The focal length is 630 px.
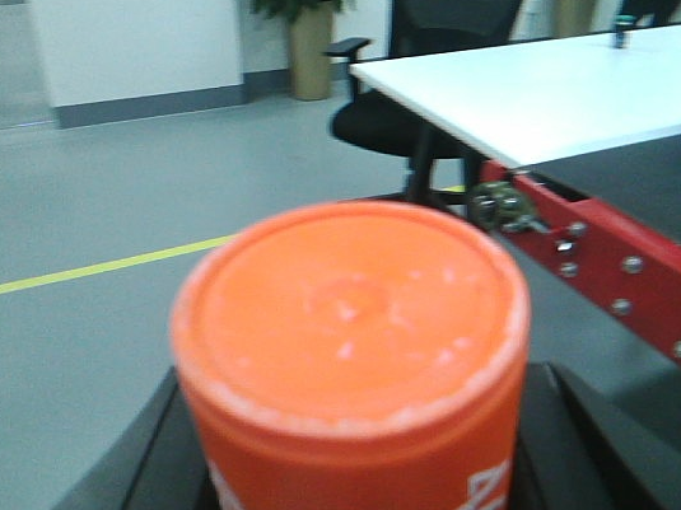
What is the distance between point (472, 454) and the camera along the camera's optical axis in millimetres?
74

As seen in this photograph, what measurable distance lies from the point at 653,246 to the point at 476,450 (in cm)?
65.5

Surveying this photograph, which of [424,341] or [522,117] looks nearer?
[424,341]

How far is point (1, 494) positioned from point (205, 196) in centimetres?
148.0

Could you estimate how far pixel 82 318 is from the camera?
1903 millimetres

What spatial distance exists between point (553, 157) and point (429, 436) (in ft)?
3.086

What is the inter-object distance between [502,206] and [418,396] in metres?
0.791

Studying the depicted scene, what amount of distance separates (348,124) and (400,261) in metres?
1.847

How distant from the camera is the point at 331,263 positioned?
8.9 centimetres

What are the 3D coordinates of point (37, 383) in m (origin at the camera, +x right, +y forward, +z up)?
(-0.774, 1.659, -0.328)

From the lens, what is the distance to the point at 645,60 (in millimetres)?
1436

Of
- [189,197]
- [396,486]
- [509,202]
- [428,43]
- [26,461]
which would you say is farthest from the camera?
[189,197]

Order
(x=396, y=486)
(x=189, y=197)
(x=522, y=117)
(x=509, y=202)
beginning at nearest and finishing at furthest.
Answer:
(x=396, y=486) < (x=509, y=202) < (x=522, y=117) < (x=189, y=197)

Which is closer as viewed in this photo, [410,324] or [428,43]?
[410,324]

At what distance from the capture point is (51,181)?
2.815 meters

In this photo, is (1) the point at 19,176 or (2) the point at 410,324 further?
(1) the point at 19,176

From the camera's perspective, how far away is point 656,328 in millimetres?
647

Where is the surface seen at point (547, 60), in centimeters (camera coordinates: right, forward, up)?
(49.7, 149.0, 46.8)

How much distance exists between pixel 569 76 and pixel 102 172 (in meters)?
2.219

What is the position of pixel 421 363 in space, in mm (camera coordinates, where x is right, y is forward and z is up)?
(10, 75, -13)

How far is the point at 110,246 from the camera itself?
7.500 ft

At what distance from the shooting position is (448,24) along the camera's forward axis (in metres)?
1.982

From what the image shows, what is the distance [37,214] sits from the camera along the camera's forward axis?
99.33 inches
